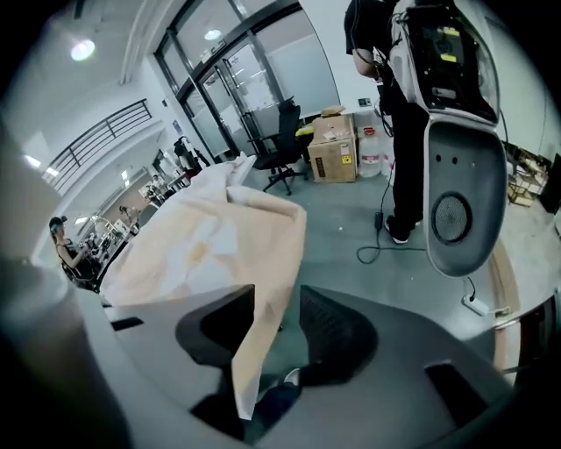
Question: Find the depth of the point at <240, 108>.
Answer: 214 cm.

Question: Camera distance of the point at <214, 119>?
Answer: 247 cm.

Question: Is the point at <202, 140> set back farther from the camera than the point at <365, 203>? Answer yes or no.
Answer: Yes.

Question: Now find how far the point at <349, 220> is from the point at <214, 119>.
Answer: 347 cm.

